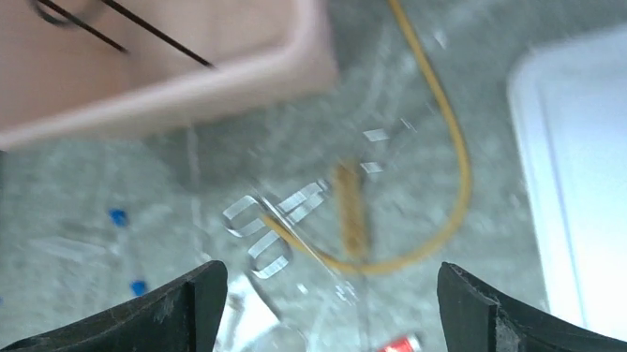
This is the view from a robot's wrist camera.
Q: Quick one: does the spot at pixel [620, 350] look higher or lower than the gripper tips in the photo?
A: In the photo, the spot at pixel [620, 350] appears lower than the gripper tips.
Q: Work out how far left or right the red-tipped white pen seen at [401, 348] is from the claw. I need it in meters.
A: That's 0.057 meters to the right.
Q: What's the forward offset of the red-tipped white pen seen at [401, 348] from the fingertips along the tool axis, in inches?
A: Roughly 2.9 inches.
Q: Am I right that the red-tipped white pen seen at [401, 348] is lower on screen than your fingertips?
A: Yes.
